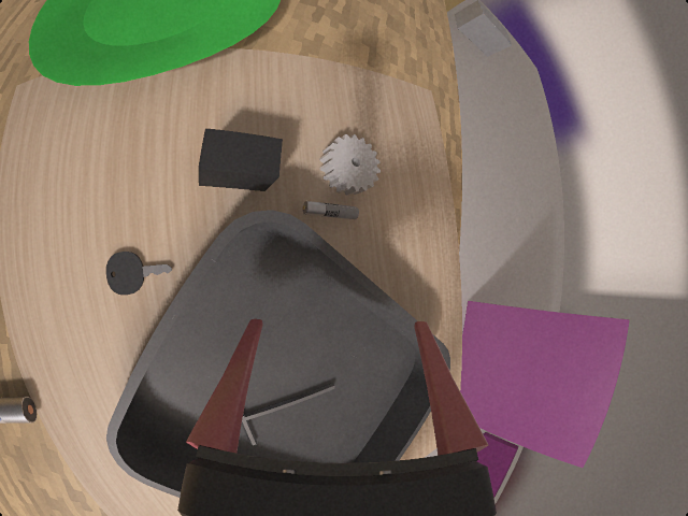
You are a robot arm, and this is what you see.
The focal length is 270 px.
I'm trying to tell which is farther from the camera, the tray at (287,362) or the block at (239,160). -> the tray
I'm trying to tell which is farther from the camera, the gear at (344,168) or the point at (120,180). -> the gear at (344,168)
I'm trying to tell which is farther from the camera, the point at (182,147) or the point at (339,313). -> the point at (339,313)
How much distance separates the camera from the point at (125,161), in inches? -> 5.1 inches
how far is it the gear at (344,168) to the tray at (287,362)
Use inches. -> 6.1 inches
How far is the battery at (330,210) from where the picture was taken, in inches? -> 7.7 inches
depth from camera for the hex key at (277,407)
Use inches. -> 7.0 inches
